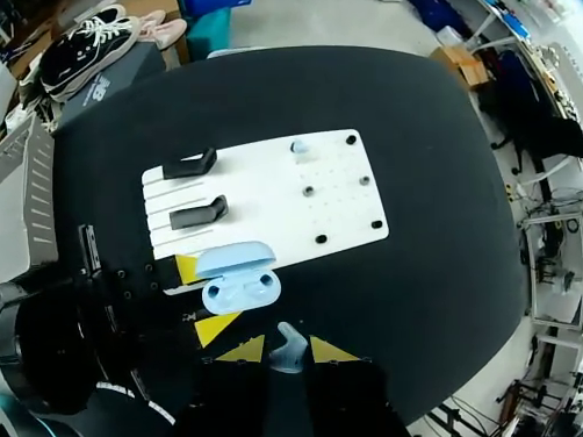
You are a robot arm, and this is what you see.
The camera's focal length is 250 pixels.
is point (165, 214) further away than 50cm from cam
no
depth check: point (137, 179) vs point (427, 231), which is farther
point (427, 231)
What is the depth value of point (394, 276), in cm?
31.7cm
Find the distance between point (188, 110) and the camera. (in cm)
30.2cm
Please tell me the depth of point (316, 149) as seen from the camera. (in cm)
31.4cm
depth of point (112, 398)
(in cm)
21.5cm
